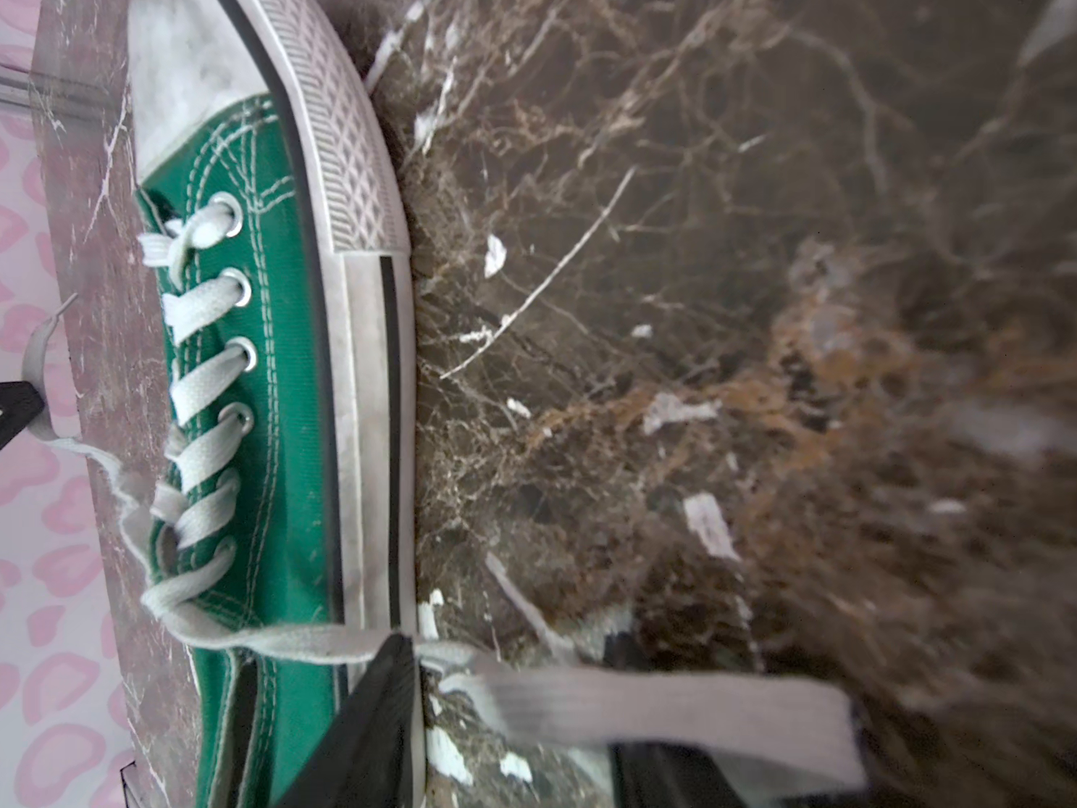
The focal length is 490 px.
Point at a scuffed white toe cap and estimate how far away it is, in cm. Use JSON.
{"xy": [192, 69], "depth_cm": 11.7}
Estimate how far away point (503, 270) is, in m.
0.110
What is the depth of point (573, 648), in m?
0.108
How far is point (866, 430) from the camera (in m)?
0.069
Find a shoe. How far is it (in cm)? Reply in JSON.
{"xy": [274, 247], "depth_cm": 11.8}
